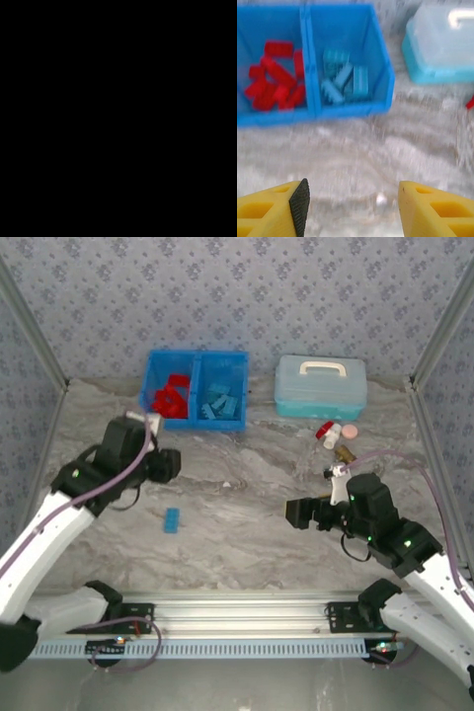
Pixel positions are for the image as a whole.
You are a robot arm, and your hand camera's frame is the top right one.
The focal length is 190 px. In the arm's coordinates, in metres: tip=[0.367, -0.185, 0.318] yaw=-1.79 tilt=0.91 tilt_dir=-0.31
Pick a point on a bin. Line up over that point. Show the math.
Bin: pixel (310, 112)
Spot straight below the gripper: (333, 208)
Offset right in the image ~ -0.053 m
Offset up in the image ~ 0.162 m
Image right, in the arm's axes = (cos(yaw), sin(yaw)) = (cos(-1.79), sin(-1.79)) = (-0.217, -0.976)
Image up, in the arm's axes = (-sin(yaw), cos(yaw)) = (0.976, -0.217)
Move = offset right * image right + offset up * image up = -0.053 * (-0.217, -0.976) + 0.162 * (0.976, -0.217) = (0.170, 0.017) m
Target = tip + move = (0.367, -0.185) + (0.170, 0.017) = (0.537, -0.168) m
Distance to move = sqrt(0.170**2 + 0.017**2) = 0.171 m
Lined up to begin with (within 0.02 m)? 0.171 >= 0.02, so no
